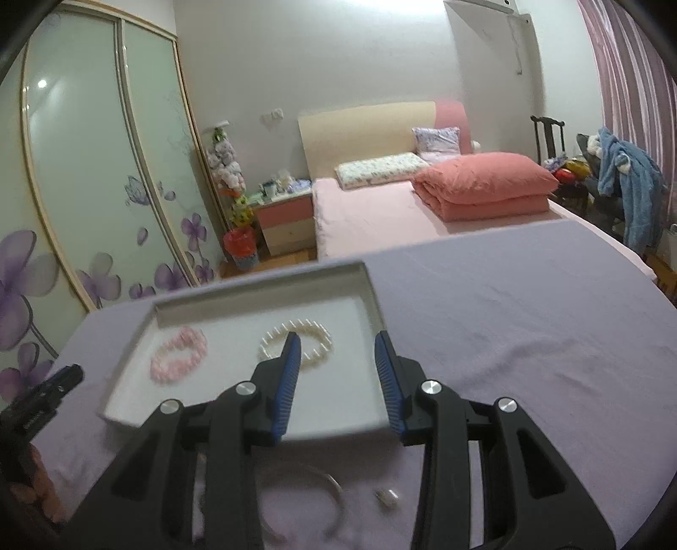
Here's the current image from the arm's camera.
distance from camera to pixel (302, 203):
1.88m
measured depth of pixel (479, 312):
0.25m
pixel (310, 85) z-depth:
1.68m
pixel (222, 215) distance from viewpoint:
2.13m
depth reading for pixel (496, 395):
0.17m
depth reading for pixel (227, 180):
1.84m
Euclidean pixel (302, 203)–pixel (403, 72):
1.45m
